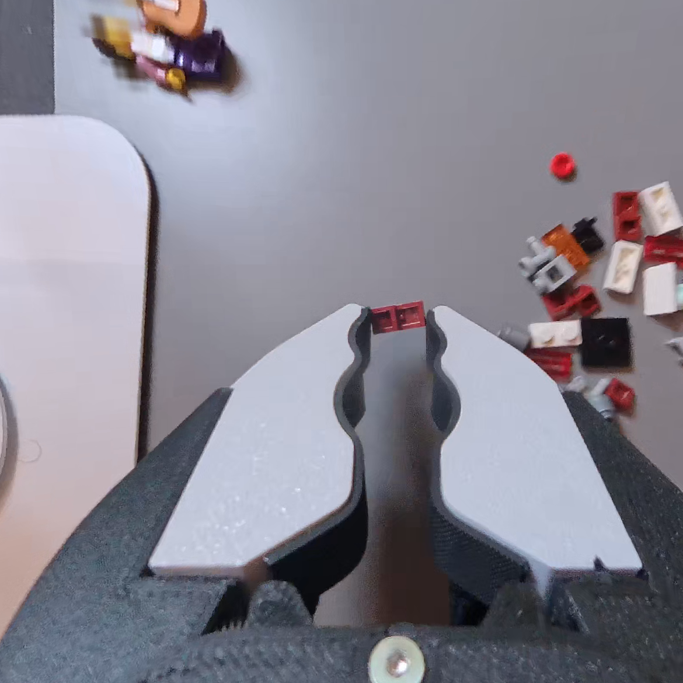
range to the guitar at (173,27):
16.3 cm
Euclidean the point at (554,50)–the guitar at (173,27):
13.0 cm
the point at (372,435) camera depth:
16.0 cm
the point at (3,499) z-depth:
17.4 cm
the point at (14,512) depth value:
17.3 cm
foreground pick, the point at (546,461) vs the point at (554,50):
The point at (546,461)
